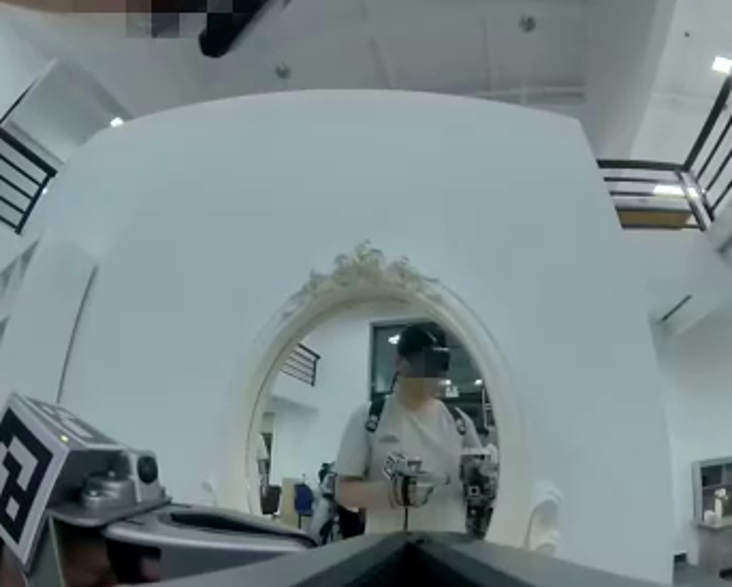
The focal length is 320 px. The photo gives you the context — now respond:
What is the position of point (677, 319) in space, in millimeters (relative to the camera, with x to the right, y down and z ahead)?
(3071, 83, 2374)

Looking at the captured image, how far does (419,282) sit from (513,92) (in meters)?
4.876

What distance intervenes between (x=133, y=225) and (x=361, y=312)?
1086 millimetres

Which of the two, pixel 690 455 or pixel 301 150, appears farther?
pixel 690 455

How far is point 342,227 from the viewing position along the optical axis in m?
0.719

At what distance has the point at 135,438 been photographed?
26.95 inches

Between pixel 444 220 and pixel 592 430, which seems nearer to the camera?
pixel 592 430

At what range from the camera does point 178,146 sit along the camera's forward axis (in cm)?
134.2

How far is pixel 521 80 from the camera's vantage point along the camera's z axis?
386.9 centimetres

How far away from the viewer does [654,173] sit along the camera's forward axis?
2321 mm

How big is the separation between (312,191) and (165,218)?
0.611 metres

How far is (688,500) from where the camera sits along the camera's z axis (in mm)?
1818

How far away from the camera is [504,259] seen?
0.557 m

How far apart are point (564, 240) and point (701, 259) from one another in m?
2.521

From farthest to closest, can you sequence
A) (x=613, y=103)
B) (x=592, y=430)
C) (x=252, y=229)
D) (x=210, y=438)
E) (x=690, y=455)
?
(x=613, y=103), (x=690, y=455), (x=252, y=229), (x=210, y=438), (x=592, y=430)

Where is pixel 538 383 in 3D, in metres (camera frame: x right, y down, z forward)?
(0.263, 0.129, 0.433)

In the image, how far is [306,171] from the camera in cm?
87.7

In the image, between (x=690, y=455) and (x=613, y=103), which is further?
(x=613, y=103)

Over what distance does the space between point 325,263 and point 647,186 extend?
317.3cm

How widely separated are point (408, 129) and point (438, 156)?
15.9cm

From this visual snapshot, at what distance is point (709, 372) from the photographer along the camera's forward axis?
227.4 centimetres

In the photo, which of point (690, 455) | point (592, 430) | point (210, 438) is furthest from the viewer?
point (690, 455)

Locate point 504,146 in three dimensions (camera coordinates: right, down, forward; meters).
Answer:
(0.314, -0.361, 0.719)
